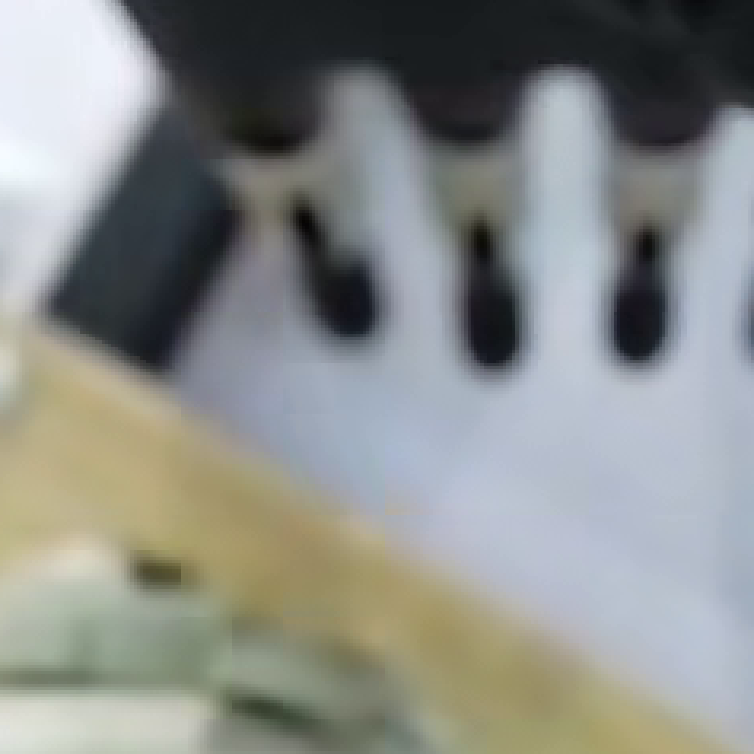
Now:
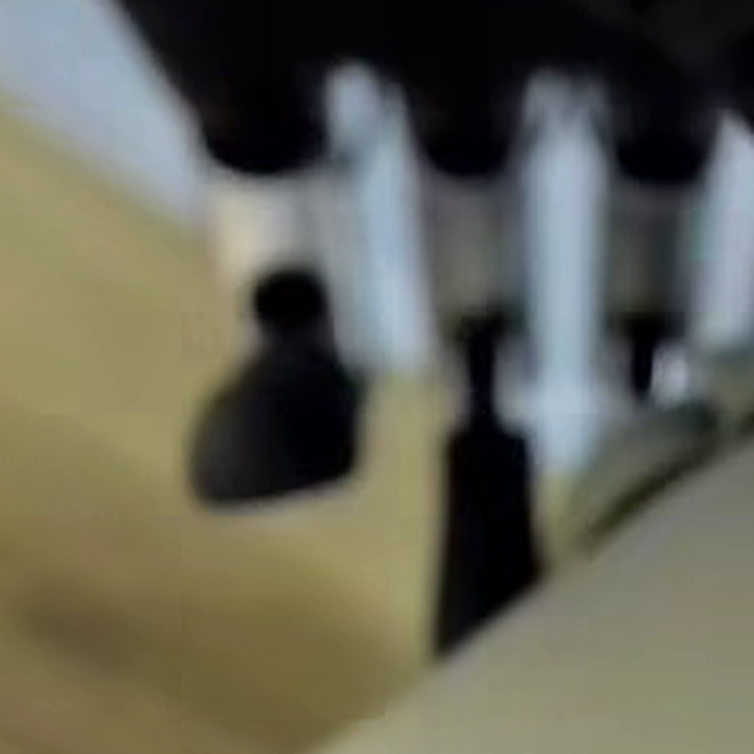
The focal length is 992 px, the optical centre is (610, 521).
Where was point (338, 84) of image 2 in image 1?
on the gripper
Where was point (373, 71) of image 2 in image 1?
on the gripper
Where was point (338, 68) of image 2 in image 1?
on the gripper
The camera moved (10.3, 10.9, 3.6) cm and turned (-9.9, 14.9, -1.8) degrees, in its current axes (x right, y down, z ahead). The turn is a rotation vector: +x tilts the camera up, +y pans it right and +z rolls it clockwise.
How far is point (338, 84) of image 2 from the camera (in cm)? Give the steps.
Same point in image 1: it moves with the camera, so can't triangulate
Depth by eye ~ 9.9 cm
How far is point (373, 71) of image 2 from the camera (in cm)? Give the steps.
Same point in image 1: it moves with the camera, so can't triangulate
Depth by eye ~ 9.7 cm
